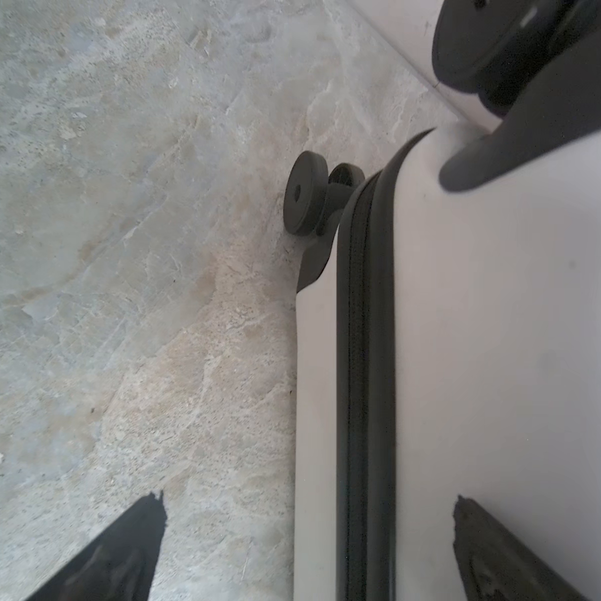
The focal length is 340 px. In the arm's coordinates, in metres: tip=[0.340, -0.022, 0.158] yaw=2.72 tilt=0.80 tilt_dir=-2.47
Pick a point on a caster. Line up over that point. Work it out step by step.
Caster: at (315, 193)
Going straight down, the gripper lands at: (210, 448)
Offset right in the picture ~ 0.051 m
Offset up in the picture ~ 0.159 m
Picture right, in the arm's axes = (cos(yaw), sin(yaw)) = (cos(2.72), sin(2.72)) = (-0.912, 0.409)
Picture up, in the arm's axes = (-sin(yaw), cos(yaw)) = (-0.409, -0.912)
Move = offset right * picture right + offset up * picture up = 0.051 * (-0.912, 0.409) + 0.159 * (-0.409, -0.912) = (-0.112, -0.124) m
New position = tip + move = (0.340, -0.022) + (-0.112, -0.124) = (0.228, -0.146) m
Distance to move = sqrt((-0.112)**2 + (-0.124)**2) = 0.167 m
Lined up already (within 0.02 m)? 0.167 >= 0.02, so no
